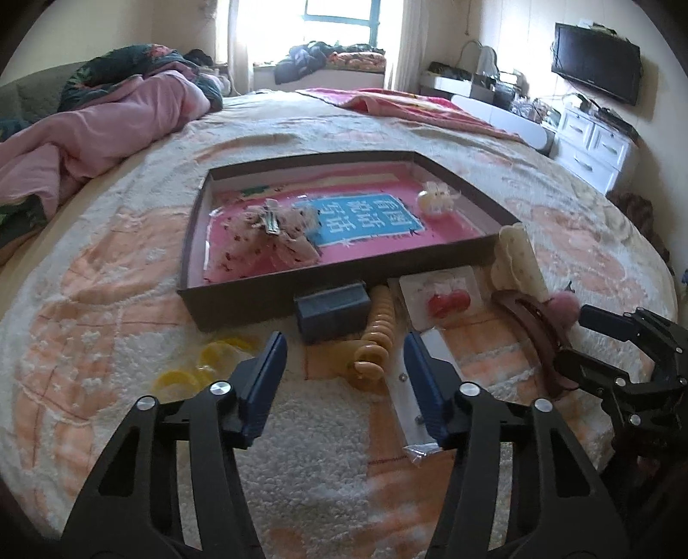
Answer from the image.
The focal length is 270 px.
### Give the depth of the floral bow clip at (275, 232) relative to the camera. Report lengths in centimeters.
19.7 cm.

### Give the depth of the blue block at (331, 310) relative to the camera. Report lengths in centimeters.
14.6 cm.

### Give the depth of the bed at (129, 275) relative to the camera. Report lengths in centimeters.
19.1 cm.

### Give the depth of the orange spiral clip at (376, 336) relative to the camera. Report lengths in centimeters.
13.9 cm.

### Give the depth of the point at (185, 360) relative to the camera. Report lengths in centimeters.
13.8 cm.

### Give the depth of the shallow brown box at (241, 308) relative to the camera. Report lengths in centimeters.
15.5 cm.

